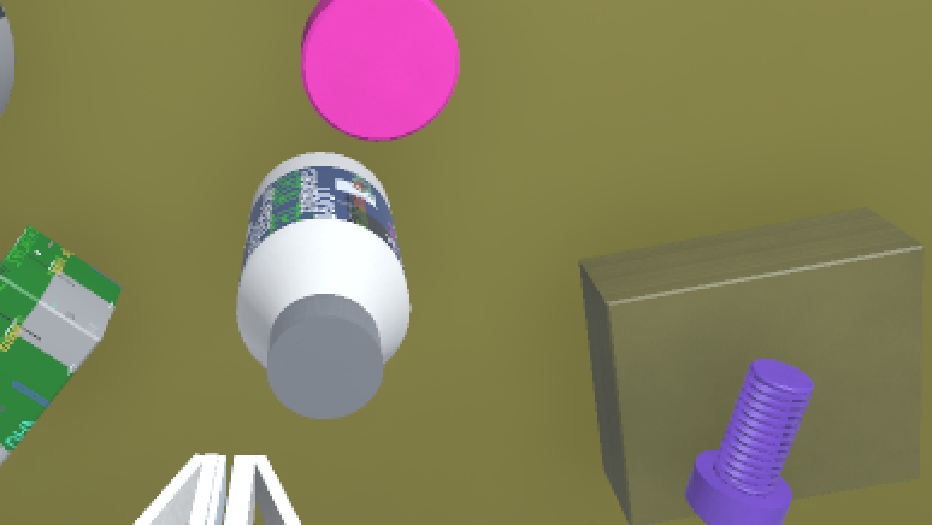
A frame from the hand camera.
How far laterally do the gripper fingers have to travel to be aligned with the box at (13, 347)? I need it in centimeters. left: 9.2 cm
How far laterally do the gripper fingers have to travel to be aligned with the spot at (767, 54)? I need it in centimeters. right: 15.8 cm
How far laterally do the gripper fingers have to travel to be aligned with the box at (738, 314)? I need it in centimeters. right: 14.6 cm
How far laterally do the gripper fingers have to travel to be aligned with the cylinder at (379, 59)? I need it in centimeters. right: 2.6 cm
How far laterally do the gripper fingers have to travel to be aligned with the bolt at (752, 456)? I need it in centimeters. right: 14.6 cm
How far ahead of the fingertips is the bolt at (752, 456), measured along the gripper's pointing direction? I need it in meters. approx. 0.175 m
